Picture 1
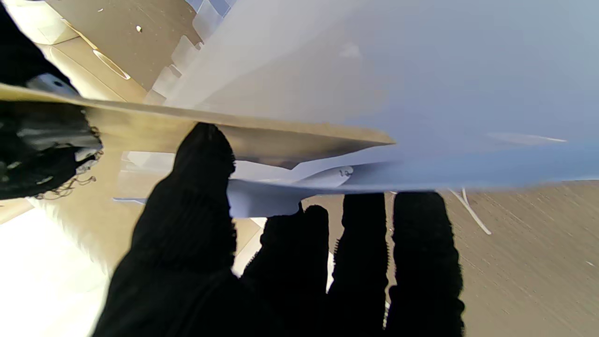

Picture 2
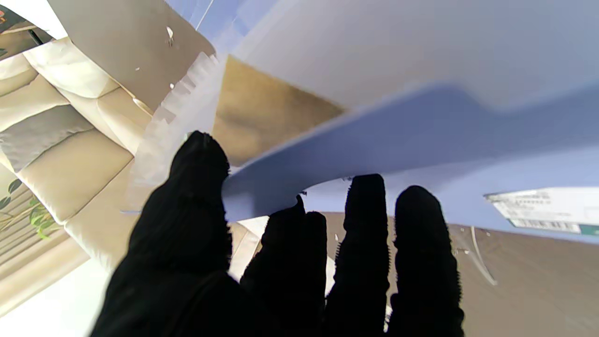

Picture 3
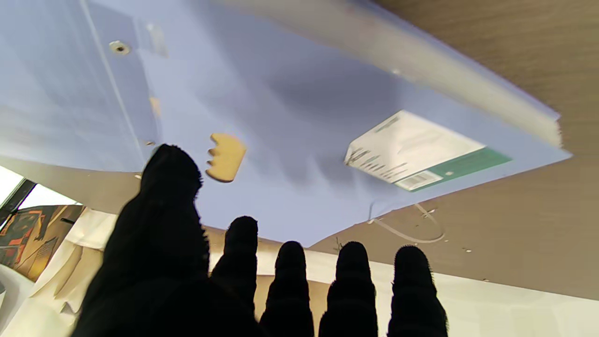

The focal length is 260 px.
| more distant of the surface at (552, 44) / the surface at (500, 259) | surface at (500, 259) |
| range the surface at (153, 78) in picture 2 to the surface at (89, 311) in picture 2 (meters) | 0.436 |
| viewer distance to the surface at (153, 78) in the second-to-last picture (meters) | 0.524 |
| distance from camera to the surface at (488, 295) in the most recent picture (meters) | 0.402 |
